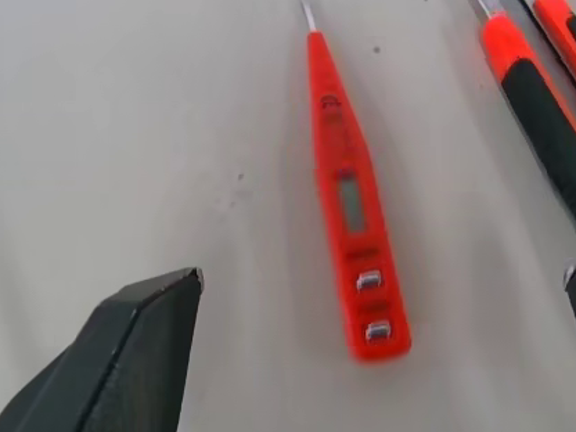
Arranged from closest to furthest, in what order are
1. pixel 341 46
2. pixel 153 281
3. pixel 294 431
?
pixel 153 281 → pixel 294 431 → pixel 341 46

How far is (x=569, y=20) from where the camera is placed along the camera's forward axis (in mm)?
166

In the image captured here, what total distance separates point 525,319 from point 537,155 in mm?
50

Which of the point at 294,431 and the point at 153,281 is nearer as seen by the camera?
the point at 153,281

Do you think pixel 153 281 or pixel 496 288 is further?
pixel 496 288

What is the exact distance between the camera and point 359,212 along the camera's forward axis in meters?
0.151

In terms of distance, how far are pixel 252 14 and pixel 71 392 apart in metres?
0.147

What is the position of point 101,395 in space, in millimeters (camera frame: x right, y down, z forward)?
(-21, 21, 63)

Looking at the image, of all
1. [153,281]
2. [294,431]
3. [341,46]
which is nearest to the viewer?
[153,281]

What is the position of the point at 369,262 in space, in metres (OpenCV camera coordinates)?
(0.022, 0.013, 0.146)

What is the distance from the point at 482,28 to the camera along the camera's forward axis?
0.573 ft

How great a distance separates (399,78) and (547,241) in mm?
67

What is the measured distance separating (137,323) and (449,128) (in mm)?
121

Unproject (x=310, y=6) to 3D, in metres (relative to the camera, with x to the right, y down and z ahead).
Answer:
(0.008, -0.068, 0.182)

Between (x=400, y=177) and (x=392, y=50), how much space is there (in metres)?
0.044

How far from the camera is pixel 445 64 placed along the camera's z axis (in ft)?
0.564

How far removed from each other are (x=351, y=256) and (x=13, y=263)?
95mm

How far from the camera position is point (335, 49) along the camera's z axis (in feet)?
0.579

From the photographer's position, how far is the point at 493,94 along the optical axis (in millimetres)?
167

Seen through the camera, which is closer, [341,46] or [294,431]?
[294,431]

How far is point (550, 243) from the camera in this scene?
151mm

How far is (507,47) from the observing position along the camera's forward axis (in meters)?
0.167

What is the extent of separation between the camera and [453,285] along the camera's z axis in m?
0.149
